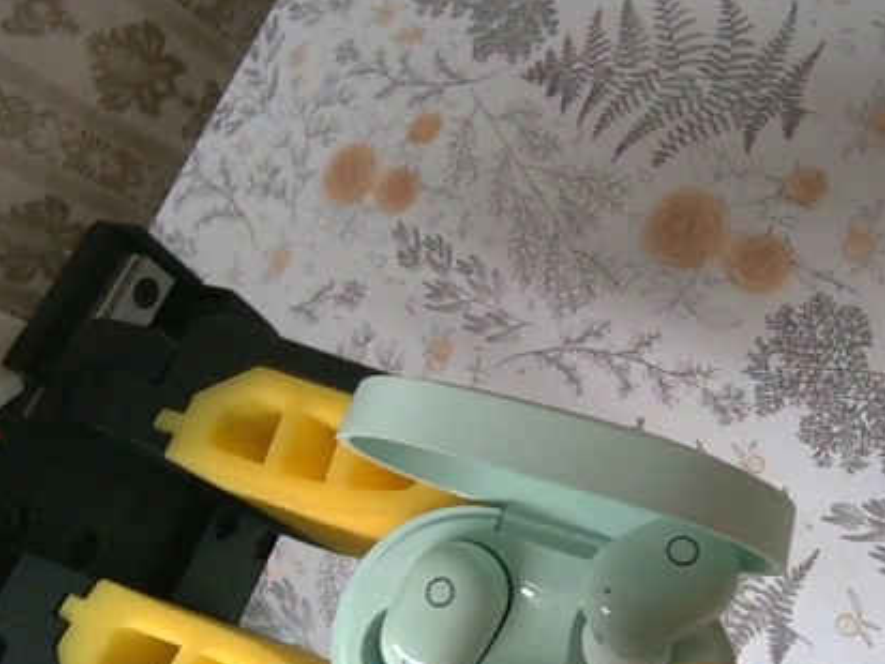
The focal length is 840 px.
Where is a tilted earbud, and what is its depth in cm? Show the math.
Pixel: (654, 592)
Edges: (605, 548), (685, 634)
Size in the image = √((685 - 605)² + (634 - 548)²) = 117 px
Actual size ≈ 1.5 cm
Depth = focal length × actual size / size in the image = 840 × 1.5 / 117 = 10.8 cm
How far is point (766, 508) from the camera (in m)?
0.103
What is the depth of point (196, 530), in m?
0.164
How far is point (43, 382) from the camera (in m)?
0.148
